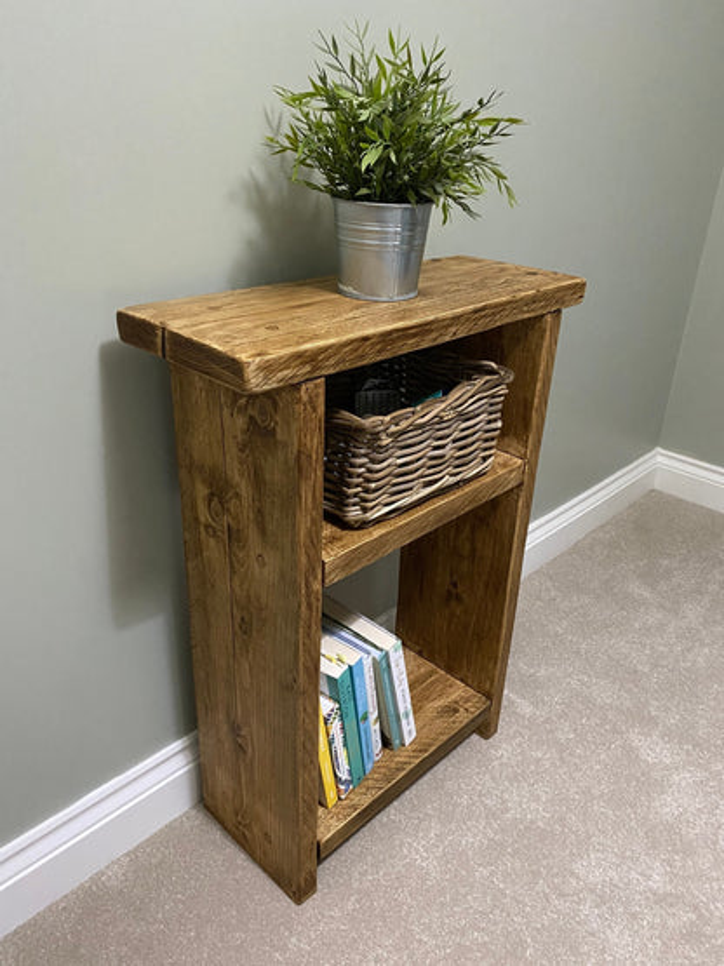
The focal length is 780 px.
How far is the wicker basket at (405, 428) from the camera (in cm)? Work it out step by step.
Edge pixels: (324, 435), (500, 435)
Real size ≈ 24.2 cm
Apparent size = 500 - 324 = 176 px
Depth = focal length × real size / apparent size = 780 × 24.2 / 176 = 107.2 cm
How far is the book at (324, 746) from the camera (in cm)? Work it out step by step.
Edge pixels: (320, 699), (331, 808)
Real size ≈ 16.8 cm
Apparent size = √((331 - 320)² + (808 - 699)²) = 110 px
Depth = focal length × real size / apparent size = 780 × 16.8 / 110 = 119.1 cm
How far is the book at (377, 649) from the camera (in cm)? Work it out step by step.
Edge pixels: (329, 598), (414, 739)
Real size ≈ 26.9 cm
Apparent size = √((414 - 329)² + (739 - 598)²) = 165 px
Depth = focal length × real size / apparent size = 780 × 26.9 / 165 = 127.2 cm
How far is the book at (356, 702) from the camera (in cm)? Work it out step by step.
Edge pixels: (323, 633), (372, 768)
Real size ≈ 22.1 cm
Apparent size = √((372 - 323)² + (768 - 633)²) = 144 px
Depth = focal length × real size / apparent size = 780 × 22.1 / 144 = 119.7 cm
